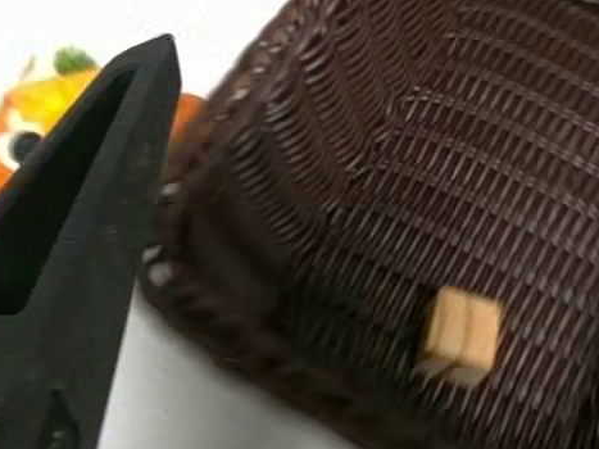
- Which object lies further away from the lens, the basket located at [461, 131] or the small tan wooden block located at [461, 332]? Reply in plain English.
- For the basket located at [461, 131] versus the small tan wooden block located at [461, 332], the deeper object is the basket.
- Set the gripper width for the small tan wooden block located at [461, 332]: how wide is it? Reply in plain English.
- The real width of the small tan wooden block located at [461, 332] is roughly 0.029 m.
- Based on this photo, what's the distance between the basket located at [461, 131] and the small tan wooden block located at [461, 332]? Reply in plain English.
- The distance separating the basket located at [461, 131] and the small tan wooden block located at [461, 332] is roughly 0.107 m.
